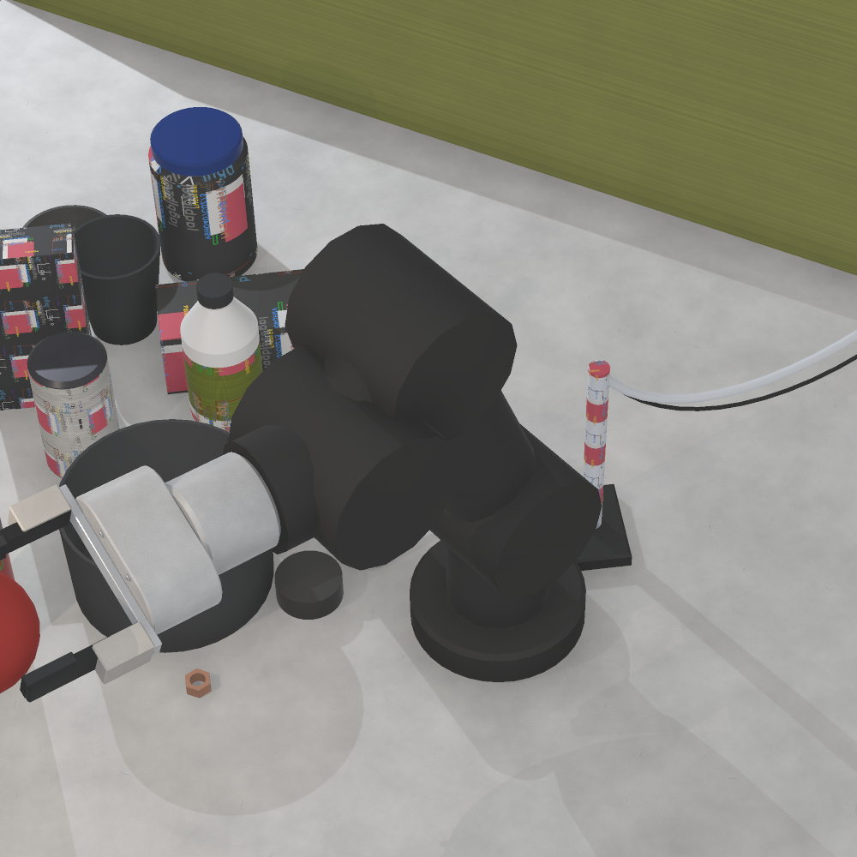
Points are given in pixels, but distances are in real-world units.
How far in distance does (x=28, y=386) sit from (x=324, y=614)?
356 mm

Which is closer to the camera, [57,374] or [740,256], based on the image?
[57,374]

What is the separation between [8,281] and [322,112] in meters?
0.493

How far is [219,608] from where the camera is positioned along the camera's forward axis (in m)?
1.850

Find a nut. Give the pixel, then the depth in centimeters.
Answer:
(198,677), 184.8 centimeters

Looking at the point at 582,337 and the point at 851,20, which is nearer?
the point at 851,20

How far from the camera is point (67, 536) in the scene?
183.2cm

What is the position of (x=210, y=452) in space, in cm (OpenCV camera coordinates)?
(-18.0, 2.0, 193.1)

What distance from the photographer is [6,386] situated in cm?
203.6

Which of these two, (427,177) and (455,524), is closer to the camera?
(455,524)

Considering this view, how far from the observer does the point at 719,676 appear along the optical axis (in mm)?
1846

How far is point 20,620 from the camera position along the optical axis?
1437 mm

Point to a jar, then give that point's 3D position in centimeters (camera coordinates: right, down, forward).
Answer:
[202,194], at (-20.0, -20.8, 207.3)

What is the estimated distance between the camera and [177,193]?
207.6 cm

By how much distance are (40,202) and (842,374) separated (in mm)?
777

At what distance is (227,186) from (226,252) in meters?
0.076

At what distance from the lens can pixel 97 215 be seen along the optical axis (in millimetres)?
2186

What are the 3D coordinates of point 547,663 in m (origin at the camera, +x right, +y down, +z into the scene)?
(0.093, 0.185, 1.842)

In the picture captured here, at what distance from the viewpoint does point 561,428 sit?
203.2cm
